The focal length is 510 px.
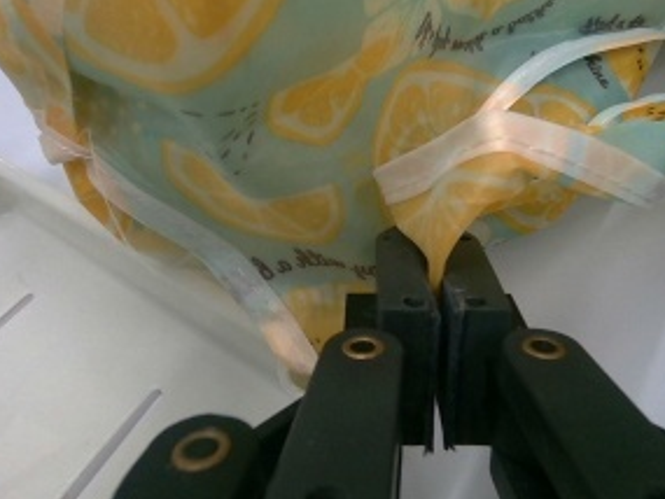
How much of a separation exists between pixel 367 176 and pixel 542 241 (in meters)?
0.079

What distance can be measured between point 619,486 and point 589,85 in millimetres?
103

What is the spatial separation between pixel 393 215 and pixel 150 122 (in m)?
0.051

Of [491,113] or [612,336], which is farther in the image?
[612,336]

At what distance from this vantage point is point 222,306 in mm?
140

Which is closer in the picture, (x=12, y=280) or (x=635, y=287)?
(x=635, y=287)

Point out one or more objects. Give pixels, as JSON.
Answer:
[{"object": "cloth", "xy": [260, 99]}]

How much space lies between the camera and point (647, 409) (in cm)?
12.3

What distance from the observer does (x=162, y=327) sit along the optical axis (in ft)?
0.523

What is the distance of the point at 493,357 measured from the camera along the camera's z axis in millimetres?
77

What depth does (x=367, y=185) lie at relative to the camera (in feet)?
0.347

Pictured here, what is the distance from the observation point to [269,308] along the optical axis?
10.8 cm

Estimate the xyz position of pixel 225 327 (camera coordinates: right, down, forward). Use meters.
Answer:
(-0.030, 0.022, 0.147)

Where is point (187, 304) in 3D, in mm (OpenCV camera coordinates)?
(-42, 16, 153)

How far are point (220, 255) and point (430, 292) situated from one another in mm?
46

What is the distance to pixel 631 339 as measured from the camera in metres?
0.133

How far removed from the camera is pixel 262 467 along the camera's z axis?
2.44 inches

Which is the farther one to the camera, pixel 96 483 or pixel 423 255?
pixel 96 483
